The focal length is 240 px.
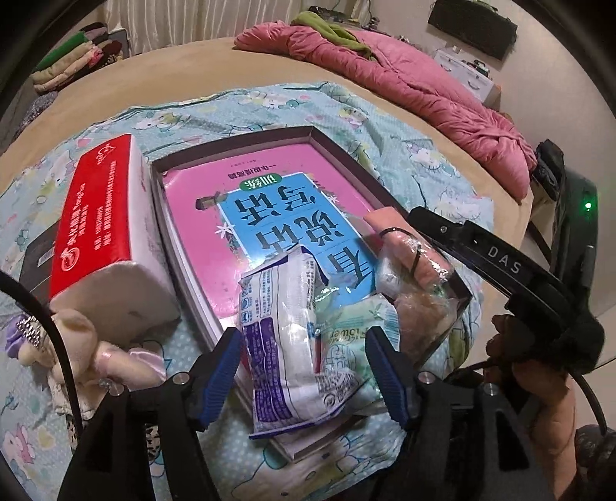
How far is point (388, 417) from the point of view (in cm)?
15.5

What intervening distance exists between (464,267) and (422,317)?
0.17 m

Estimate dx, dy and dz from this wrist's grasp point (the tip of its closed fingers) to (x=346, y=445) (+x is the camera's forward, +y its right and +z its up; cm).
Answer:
(1.2, 3.1, -9.9)

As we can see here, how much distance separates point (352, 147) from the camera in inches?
12.42

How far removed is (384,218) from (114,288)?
22.5 centimetres

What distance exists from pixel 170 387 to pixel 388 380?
0.08 m

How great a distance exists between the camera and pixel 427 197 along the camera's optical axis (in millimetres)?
305

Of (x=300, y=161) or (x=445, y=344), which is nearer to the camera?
(x=445, y=344)

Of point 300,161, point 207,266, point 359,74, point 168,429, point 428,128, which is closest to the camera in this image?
point 168,429

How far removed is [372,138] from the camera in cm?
36.4

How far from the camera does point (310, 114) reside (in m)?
0.38

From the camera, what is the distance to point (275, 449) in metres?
0.13

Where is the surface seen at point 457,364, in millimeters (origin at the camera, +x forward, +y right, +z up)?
(207, 167, -105)

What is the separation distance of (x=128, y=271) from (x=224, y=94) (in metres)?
0.46

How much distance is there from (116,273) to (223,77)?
0.62m

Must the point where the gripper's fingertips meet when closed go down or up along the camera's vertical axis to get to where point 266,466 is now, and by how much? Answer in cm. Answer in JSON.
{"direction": "down", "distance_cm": 10.6}

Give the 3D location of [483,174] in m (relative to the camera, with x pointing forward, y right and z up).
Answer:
(0.441, 0.454, 0.242)

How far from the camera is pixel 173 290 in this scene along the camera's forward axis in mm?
155

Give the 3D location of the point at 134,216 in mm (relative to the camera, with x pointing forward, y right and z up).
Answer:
(120, -110, 34)

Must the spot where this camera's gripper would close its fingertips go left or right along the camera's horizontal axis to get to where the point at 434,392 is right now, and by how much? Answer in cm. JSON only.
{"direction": "right", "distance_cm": 4.4}

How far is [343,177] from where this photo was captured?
287 millimetres

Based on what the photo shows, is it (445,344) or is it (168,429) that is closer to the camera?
(168,429)

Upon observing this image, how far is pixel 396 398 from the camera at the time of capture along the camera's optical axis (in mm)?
71

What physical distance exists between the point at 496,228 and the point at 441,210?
16.6 cm

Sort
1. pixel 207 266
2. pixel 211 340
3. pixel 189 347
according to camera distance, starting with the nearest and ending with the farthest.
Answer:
pixel 211 340 → pixel 189 347 → pixel 207 266

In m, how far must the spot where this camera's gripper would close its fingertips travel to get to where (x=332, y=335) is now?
0.02

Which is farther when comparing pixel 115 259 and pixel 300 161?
pixel 300 161
